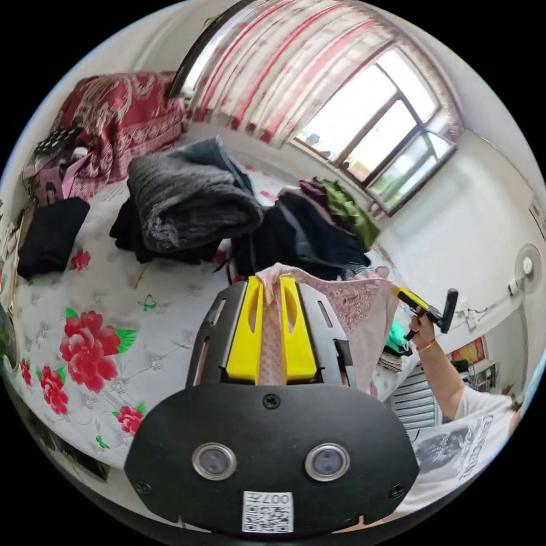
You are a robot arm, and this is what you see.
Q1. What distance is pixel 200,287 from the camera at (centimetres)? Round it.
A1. 46 cm

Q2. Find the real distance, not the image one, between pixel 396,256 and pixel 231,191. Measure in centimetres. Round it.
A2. 239 cm

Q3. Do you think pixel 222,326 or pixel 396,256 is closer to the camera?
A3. pixel 222,326

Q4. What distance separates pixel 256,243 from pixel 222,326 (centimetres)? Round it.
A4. 50 cm

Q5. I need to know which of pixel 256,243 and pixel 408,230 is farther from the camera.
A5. pixel 408,230

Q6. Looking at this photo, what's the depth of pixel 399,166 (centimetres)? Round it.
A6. 141 cm

